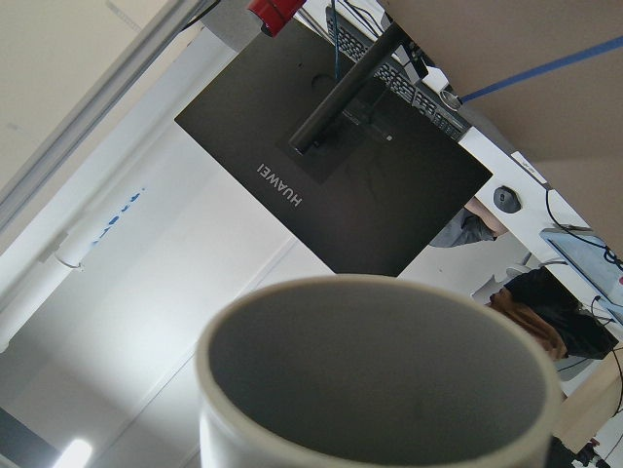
Find how much deeper the point at (490, 128) is than the point at (357, 447) in this image. Report lengths in centimeters.
Answer:
64.1
Say the depth of the point at (326, 231). Report lengths in centimeters.
Answer:
79.4
Camera-to-point at (380, 212) range in centimeters?
Answer:
78.9
Could you figure out which of the point at (581, 189) and the point at (448, 154) is farther away?
Answer:
point at (448, 154)
